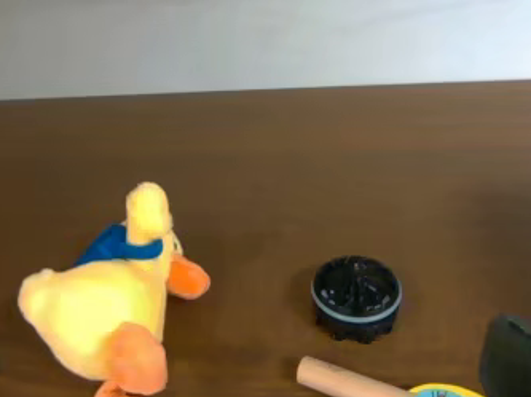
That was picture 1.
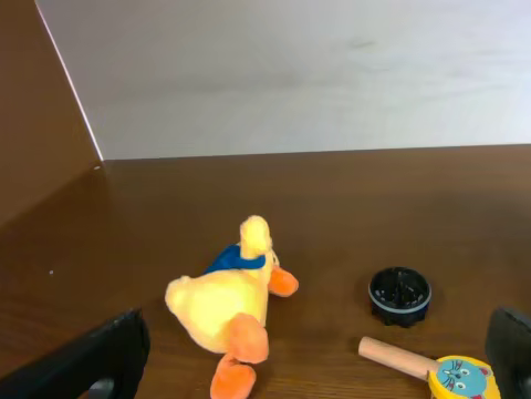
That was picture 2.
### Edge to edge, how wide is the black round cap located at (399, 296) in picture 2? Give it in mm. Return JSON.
{"result_mm": 51}

